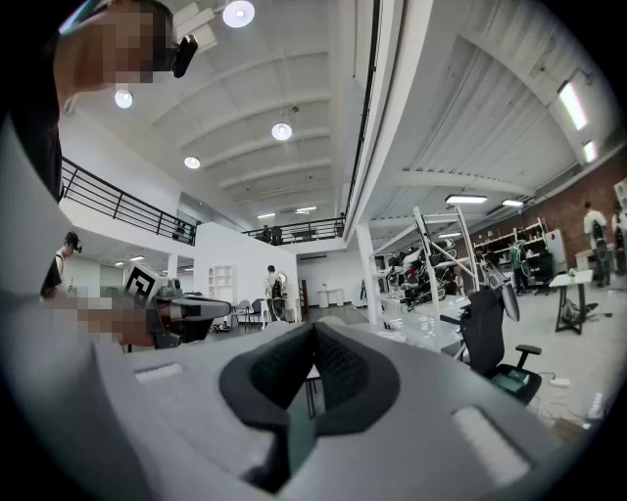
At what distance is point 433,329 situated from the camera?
4.884 ft

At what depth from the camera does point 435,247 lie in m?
1.158

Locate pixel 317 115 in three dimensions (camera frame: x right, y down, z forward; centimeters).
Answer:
(15.8, -455.8, 400.2)

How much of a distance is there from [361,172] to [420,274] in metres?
1.781

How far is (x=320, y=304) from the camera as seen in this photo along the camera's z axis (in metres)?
6.106

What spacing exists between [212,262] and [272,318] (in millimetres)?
3209

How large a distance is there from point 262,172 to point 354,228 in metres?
5.146

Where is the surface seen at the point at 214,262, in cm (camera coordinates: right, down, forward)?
(-355.0, 48.1, 468.5)

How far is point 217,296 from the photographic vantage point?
4.303 metres

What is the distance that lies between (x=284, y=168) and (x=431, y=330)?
7.270m

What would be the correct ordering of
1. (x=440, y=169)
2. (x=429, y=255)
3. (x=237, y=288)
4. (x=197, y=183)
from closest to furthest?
1. (x=429, y=255)
2. (x=440, y=169)
3. (x=237, y=288)
4. (x=197, y=183)

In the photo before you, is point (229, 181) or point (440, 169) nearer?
point (440, 169)

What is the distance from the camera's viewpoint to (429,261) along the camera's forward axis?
3.695 ft

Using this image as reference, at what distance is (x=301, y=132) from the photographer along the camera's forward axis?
463.7 centimetres

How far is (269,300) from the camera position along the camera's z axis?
3378 millimetres

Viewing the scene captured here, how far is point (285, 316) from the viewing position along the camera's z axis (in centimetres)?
386.5

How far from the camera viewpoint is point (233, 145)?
4.688 meters

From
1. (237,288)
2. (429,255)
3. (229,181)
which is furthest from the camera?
(229,181)

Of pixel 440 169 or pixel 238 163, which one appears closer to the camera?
pixel 440 169

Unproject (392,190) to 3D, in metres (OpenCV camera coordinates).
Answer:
(1.557, -1.165, 2.585)

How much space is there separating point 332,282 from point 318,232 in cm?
227.3

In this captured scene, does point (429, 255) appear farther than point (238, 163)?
No

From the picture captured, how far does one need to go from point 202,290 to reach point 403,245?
6.103 m
